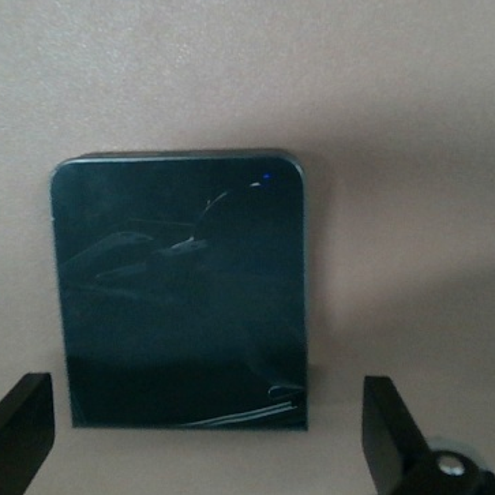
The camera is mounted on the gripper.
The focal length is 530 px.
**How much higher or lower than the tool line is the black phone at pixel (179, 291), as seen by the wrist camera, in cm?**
up by 3.4

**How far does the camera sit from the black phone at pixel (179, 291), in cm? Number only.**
15.0

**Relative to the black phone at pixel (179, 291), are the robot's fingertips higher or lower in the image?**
lower

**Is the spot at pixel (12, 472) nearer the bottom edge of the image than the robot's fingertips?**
yes

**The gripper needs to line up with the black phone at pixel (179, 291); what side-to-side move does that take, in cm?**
left by 0.9

